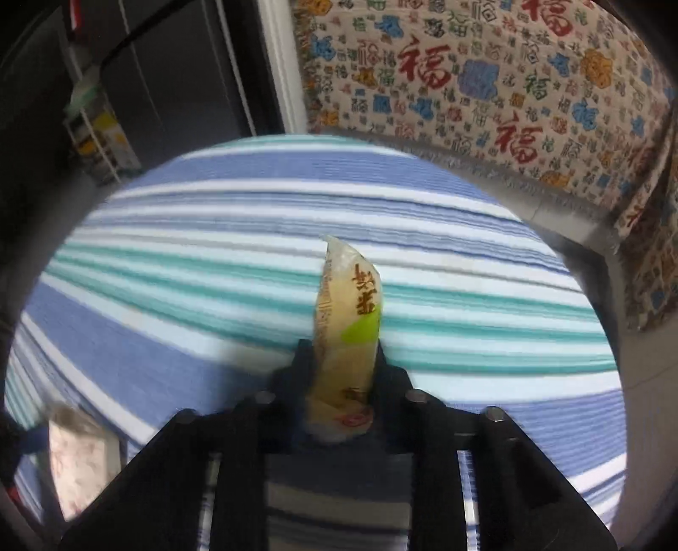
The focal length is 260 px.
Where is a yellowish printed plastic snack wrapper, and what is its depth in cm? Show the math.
Pixel: (350, 322)
Edge pixels: (313, 337), (378, 344)
Apparent size = √((378 - 313)² + (344 - 337)²) = 65 px
Actual size ≈ 2.8 cm
Depth = focal length × actual size / apparent size = 260 × 2.8 / 65 = 11.2 cm
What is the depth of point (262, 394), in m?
0.079
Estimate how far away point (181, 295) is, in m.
0.147
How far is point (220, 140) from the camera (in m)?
0.742
